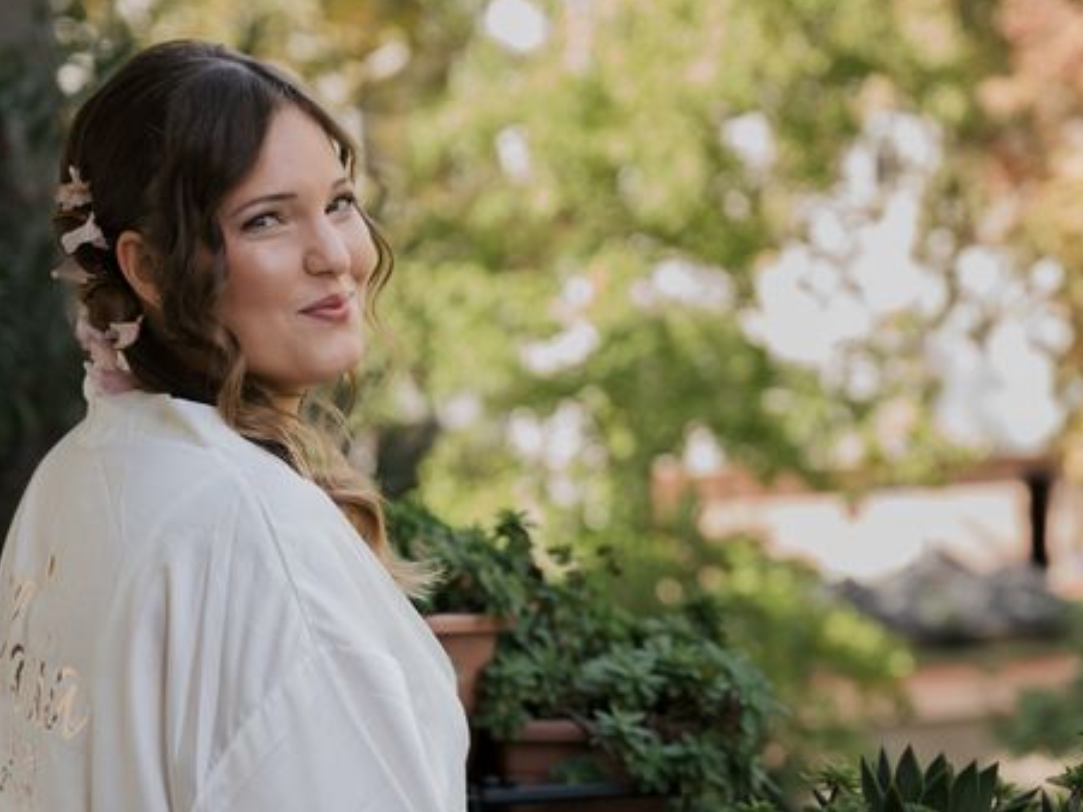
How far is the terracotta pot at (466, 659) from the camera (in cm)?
245.7
